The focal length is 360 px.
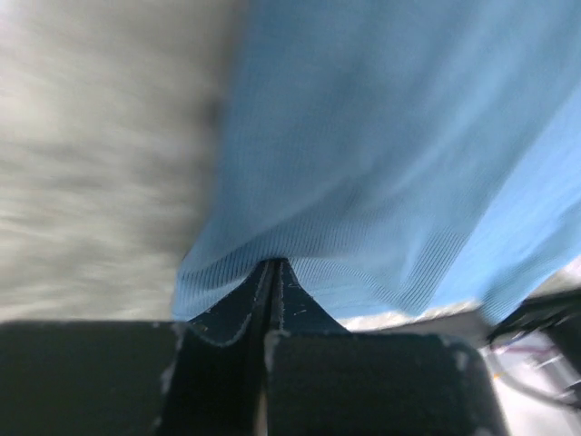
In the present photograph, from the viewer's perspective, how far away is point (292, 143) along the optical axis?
0.356ft

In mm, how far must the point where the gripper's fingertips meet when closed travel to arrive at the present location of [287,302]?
57

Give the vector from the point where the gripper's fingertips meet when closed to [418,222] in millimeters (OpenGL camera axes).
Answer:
(67, 16, -18)

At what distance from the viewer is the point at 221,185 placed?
0.366ft

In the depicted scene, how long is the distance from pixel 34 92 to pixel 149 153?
0.028m

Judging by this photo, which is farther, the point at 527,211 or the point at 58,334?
the point at 527,211

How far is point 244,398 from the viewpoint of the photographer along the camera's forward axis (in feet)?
0.199

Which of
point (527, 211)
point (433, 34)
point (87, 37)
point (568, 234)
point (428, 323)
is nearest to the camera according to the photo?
point (87, 37)

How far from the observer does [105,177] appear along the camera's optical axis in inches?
3.79

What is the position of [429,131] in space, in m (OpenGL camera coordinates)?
(0.049, 0.031, -0.123)

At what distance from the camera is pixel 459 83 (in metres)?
0.112

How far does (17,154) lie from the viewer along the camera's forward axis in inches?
3.31

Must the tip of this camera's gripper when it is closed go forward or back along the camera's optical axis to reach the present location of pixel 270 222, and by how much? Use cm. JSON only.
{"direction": "back", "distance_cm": 2.1}

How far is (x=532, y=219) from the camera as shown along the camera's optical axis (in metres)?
0.204

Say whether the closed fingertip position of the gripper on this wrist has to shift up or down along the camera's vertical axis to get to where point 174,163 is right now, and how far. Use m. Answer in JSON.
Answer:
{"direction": "up", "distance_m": 0.034}

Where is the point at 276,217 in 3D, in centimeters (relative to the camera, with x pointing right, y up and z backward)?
(-0.5, 0.1, -12.8)

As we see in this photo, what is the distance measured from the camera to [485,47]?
10.4 cm

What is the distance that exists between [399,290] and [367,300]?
0.021 meters

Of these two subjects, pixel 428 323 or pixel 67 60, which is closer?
pixel 67 60

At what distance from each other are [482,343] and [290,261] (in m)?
0.348

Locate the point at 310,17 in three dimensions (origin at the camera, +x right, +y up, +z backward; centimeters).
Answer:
(0.5, 4.7, -8.1)

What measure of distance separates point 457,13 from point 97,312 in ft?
0.530

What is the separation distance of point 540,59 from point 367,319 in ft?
0.595

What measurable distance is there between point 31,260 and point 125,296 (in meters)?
0.038

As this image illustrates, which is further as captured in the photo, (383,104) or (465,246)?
(465,246)

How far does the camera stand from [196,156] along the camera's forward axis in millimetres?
100

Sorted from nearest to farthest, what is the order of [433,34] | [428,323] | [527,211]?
[433,34] < [527,211] < [428,323]
